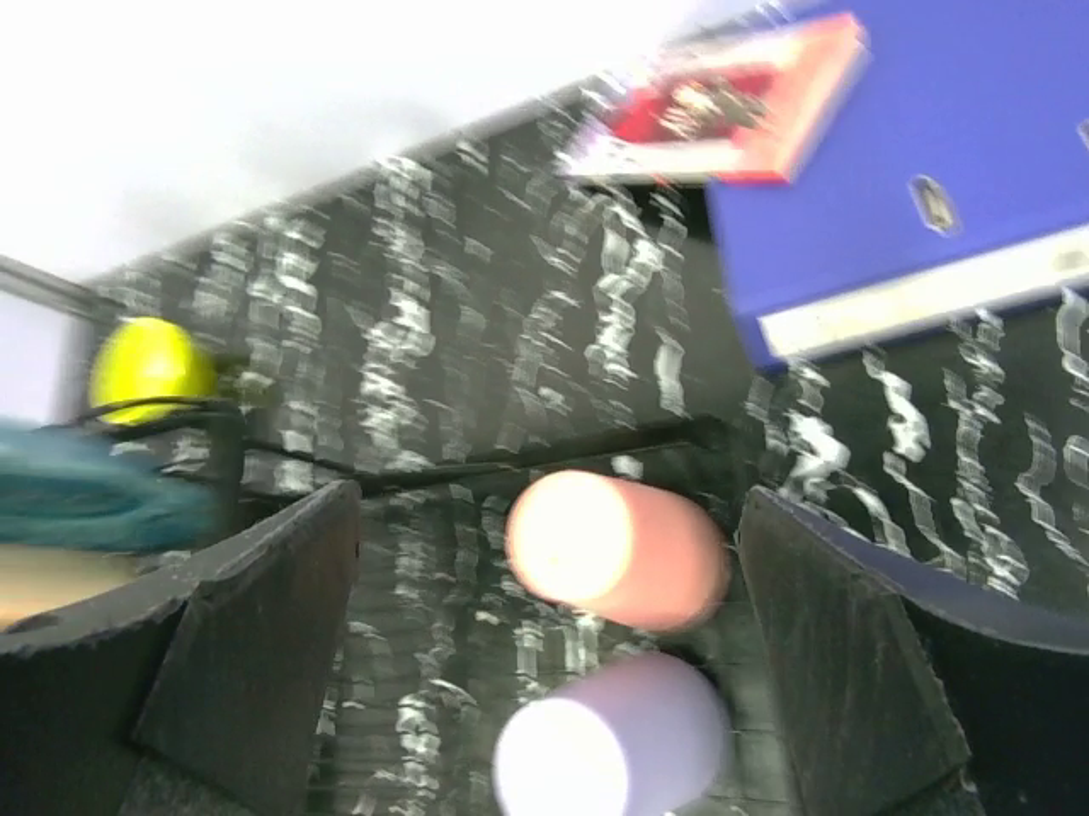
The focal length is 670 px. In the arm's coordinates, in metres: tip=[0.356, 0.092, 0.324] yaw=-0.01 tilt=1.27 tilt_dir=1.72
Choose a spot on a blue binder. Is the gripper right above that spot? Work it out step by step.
Blue binder: pixel (936, 208)
Spot straight below the gripper: (776, 605)
Offset right in the picture ≈ 0.123 m
Offset up in the picture ≈ 0.199 m
Picture right, in the arm's axes = (cos(yaw), sin(yaw)) = (cos(-0.01), sin(-0.01)) = (1.000, -0.010)
Picture up, in the arm's axes = (-sin(yaw), cos(yaw)) = (0.010, 1.000)
Move = offset right × picture right + offset up × picture up = 0.123 × (1.000, -0.010) + 0.199 × (0.010, 1.000) = (0.125, 0.198) m
New position = tip + move = (0.356, 0.092) + (0.125, 0.198) = (0.481, 0.290) m
Length of the move = √(0.125² + 0.198²) = 0.234 m
Lined up (within 0.02 m)? 0.234 ≥ 0.02, so no
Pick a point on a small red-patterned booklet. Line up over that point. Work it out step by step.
Small red-patterned booklet: pixel (732, 109)
Spot straight below the gripper: (776, 605)
Offset right in the picture ≈ 0.021 m, ignoring height (the point only appears left of the landing spot because of the viewpoint)
Offset up in the picture ≈ 0.333 m
Picture right, in the arm's axes = (cos(yaw), sin(yaw)) = (cos(-0.01), sin(-0.01)) = (1.000, -0.010)
Picture up, in the arm's axes = (-sin(yaw), cos(yaw)) = (0.010, 1.000)
Move = offset right × picture right + offset up × picture up = 0.021 × (1.000, -0.010) + 0.333 × (0.010, 1.000) = (0.024, 0.333) m
New position = tip + move = (0.356, 0.092) + (0.024, 0.333) = (0.380, 0.425) m
Length of the move = √(0.024² + 0.333²) = 0.334 m
Lined up already (within 0.02 m)? 0.334 ≥ 0.02, so no
